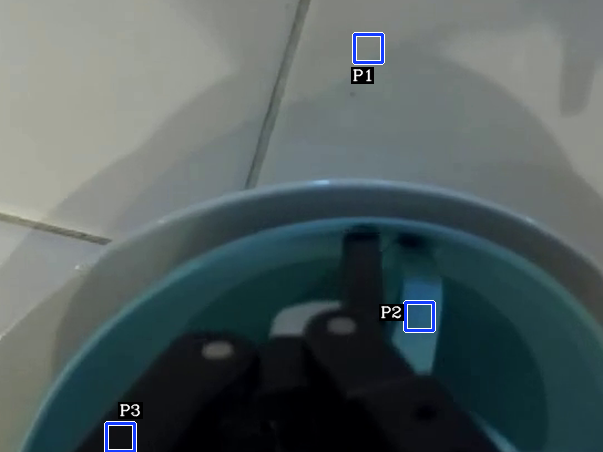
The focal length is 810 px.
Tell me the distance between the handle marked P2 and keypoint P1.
about 0.077 m

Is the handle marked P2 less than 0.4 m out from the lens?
yes

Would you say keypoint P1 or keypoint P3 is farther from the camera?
keypoint P1

